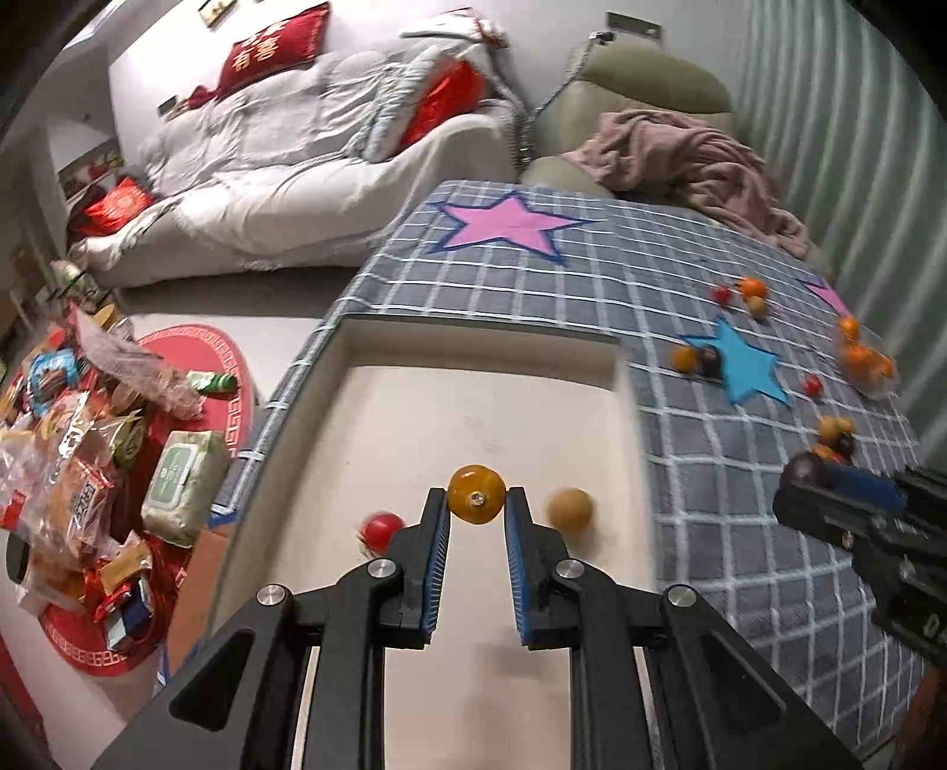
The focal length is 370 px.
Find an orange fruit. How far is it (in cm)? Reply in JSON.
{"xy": [474, 490], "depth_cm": 11.4}
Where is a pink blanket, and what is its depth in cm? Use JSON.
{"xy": [646, 151], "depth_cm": 68.6}
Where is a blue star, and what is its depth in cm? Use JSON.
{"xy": [747, 365], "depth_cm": 27.9}
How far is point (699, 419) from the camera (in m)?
0.240
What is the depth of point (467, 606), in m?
0.162
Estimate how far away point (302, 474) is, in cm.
20.5
